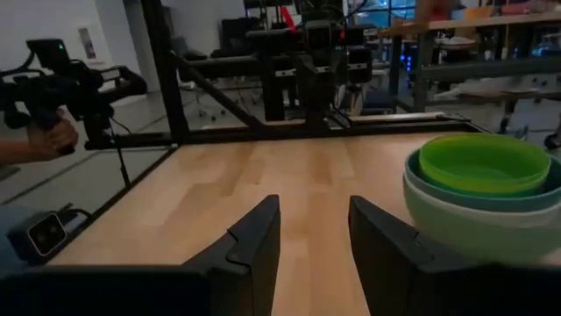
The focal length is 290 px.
As far as I can tell, the dark handle near (66, 149) is 539 millimetres from the camera.
Comparing the spot at (34, 25) and the spot at (424, 182), the smaller distance from the camera belongs to the spot at (424, 182).
The camera is separated from the spot at (259, 247) by 68 millimetres.
When the spot at (433, 75) and the spot at (110, 261) are compared by camera distance, the farther is the spot at (433, 75).
The distance from the camera to the spot at (282, 191) is 478 millimetres.
Looking through the camera, the spot at (321, 269) is about 313 millimetres away.
